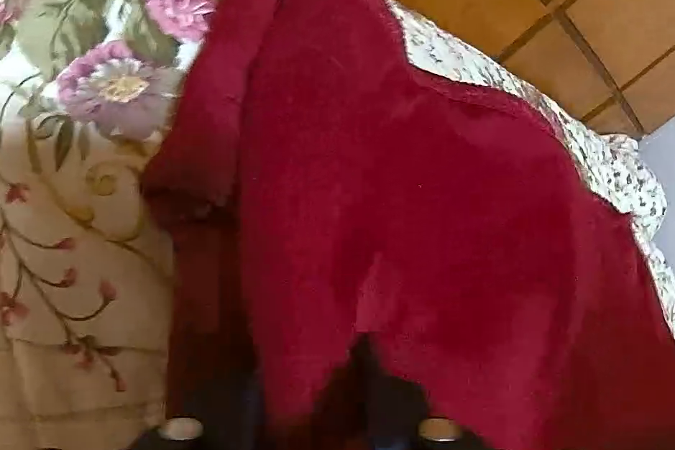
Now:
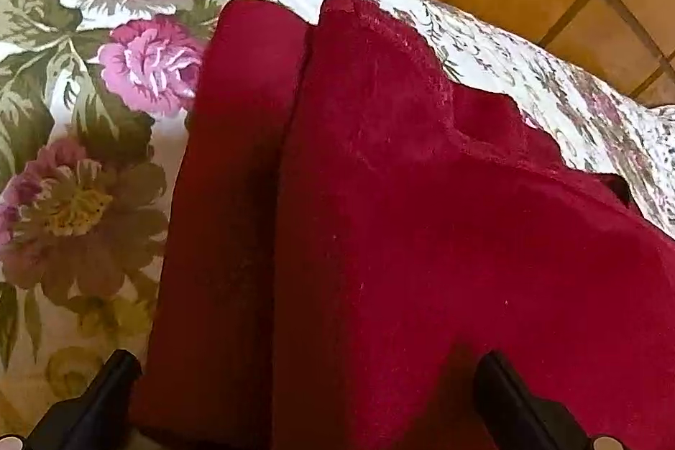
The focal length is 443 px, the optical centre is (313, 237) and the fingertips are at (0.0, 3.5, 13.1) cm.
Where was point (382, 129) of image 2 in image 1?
[334, 45]
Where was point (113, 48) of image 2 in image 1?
out of view
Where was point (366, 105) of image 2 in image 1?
[323, 28]
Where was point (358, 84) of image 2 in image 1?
[318, 14]
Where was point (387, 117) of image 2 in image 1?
[338, 38]
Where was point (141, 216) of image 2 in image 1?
[167, 99]
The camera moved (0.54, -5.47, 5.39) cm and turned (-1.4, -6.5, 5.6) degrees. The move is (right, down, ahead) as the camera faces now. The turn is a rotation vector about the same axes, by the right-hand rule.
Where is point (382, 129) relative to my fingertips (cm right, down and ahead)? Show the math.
Match in image 1: (334, 45)
Lens distortion: too large to triangulate
Depth by eye ≈ 13.8 cm
Right of the camera = (x - centre x) · depth / focal length = (382 - 313) · 13.8 / 443 = 2.1 cm
Down from the camera = (y - centre y) · depth / focal length = (129 - 237) · 13.8 / 443 = -3.4 cm
From the fingertips = (right, down, depth) - fingertips = (2.1, -3.4, 13.8) - (0.0, 3.5, 13.1) = (2.1, -6.9, 0.7) cm
Between the fingers? no
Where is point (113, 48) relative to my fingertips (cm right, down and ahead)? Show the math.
Match in image 1: out of view, so can't triangulate
Depth by eye ≈ 15.7 cm
Right of the camera ≈ -8.2 cm
Down from the camera ≈ -7.8 cm
From the fingertips = (right, down, depth) - fingertips = (-8.2, -7.8, 15.7) - (0.0, 3.5, 13.1) = (-8.2, -11.3, 2.6) cm
Between the fingers? no
